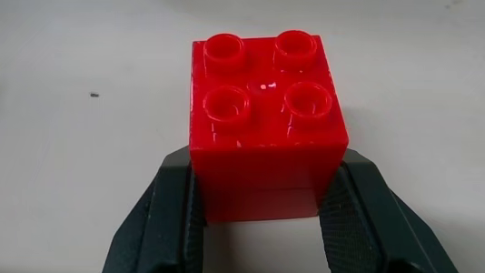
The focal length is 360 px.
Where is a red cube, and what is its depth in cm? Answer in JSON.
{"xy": [268, 142], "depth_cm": 7.1}
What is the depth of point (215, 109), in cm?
7.4
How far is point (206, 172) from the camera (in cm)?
7.6
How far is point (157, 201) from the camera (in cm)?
6.9
